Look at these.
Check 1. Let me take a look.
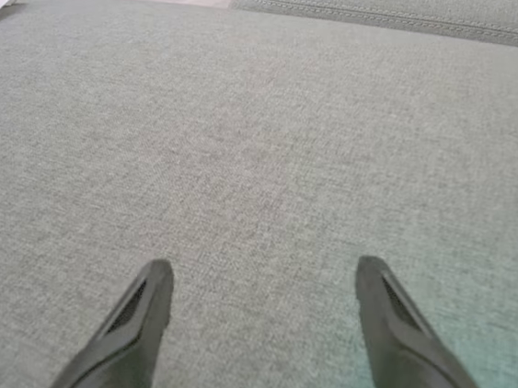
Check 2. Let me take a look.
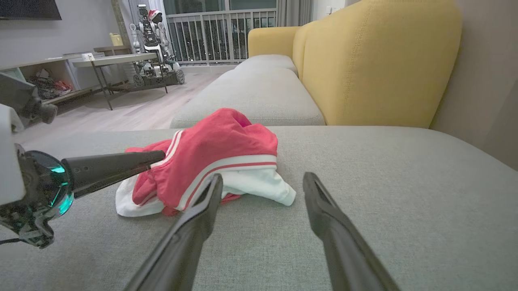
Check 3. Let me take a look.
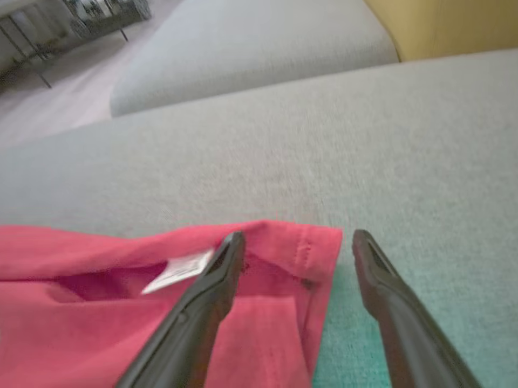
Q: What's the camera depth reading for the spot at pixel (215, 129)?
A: roughly 272mm
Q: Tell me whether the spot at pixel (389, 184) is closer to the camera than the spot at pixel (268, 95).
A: yes
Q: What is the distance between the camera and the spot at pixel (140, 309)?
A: roughly 137mm
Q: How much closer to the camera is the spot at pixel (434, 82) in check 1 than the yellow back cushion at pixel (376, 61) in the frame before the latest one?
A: 318mm
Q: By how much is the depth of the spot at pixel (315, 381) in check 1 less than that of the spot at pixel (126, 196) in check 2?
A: 175mm
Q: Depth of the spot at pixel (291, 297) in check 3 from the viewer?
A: roughly 128mm
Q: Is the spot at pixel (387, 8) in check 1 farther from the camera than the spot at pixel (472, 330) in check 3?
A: yes
